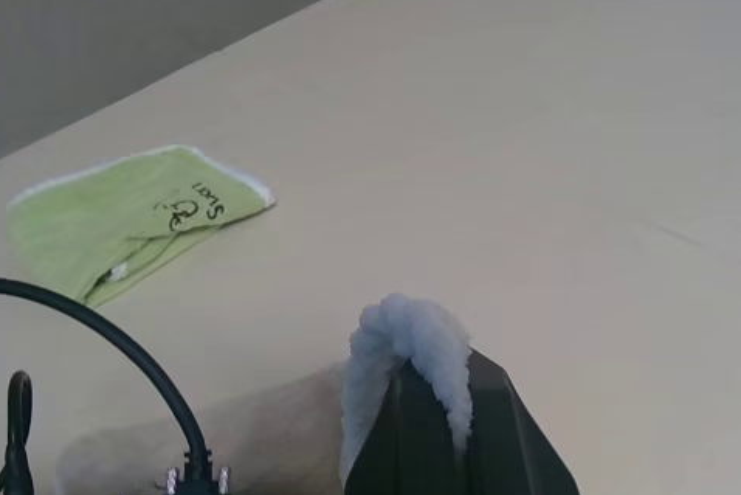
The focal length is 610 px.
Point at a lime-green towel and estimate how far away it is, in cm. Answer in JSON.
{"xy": [90, 230], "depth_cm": 45.2}
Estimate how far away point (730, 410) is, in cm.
32.0
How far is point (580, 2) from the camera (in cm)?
66.8
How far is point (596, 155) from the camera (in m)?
0.479
